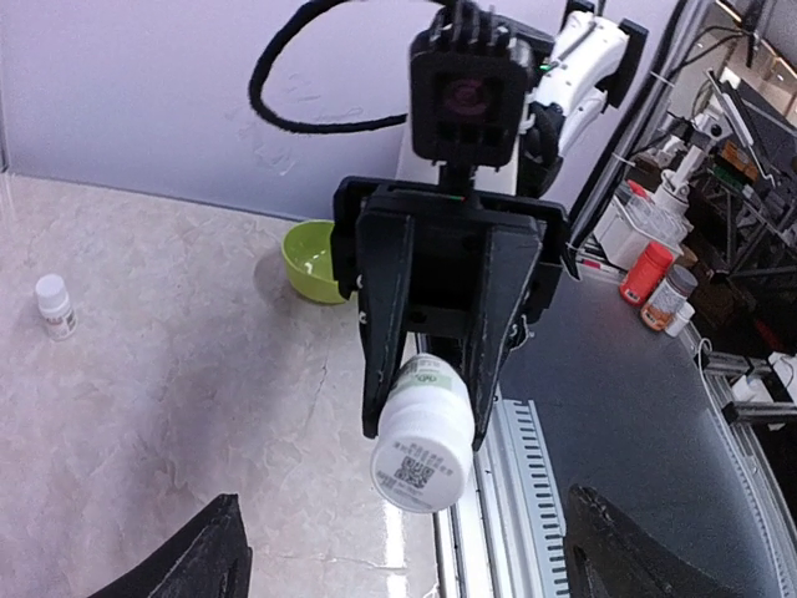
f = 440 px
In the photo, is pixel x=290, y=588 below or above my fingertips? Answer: In the photo, pixel x=290, y=588 is below the fingertips.
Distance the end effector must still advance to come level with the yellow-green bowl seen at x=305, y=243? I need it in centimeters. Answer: Around 41.9 centimeters forward.
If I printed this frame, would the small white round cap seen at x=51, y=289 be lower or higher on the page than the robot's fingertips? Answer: The small white round cap seen at x=51, y=289 is higher in the frame.
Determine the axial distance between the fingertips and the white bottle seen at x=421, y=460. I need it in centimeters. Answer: About 1.2 centimeters along the axis.
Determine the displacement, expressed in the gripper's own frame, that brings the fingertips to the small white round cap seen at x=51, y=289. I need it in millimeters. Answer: The TCP reaches the small white round cap seen at x=51, y=289 after a tool-frame translation of 311 millimeters left, 40 millimeters down and 219 millimeters forward.
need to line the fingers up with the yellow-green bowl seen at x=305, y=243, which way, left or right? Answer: Left for the yellow-green bowl seen at x=305, y=243.
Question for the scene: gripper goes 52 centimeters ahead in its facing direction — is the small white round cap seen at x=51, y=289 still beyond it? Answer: Nope.
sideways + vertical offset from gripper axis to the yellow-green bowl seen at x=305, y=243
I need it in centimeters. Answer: The in-plane displacement from the gripper axis to the yellow-green bowl seen at x=305, y=243 amounts to 10.9 centimeters left and 7.6 centimeters down.
